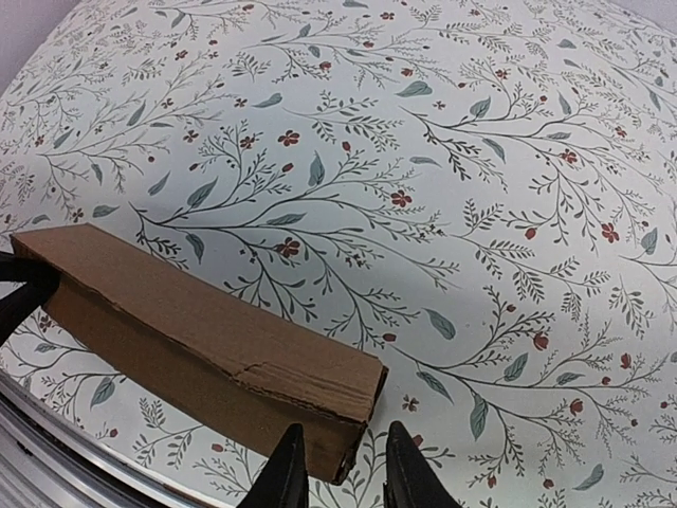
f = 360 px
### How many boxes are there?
Just one.

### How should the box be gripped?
Hold it gently by its sides so it doesn't get crushed.

### how about point (314, 283), is it farther than 37 centimetres from the camera
Write 1 for yes and 0 for no.
0

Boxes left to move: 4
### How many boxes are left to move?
4 boxes

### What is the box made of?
It seems to be made of brown cardboard.

### What's the straight distance from point (65, 222) over to the paper box @ (201, 339)?
The distance is about 27.0 centimetres.

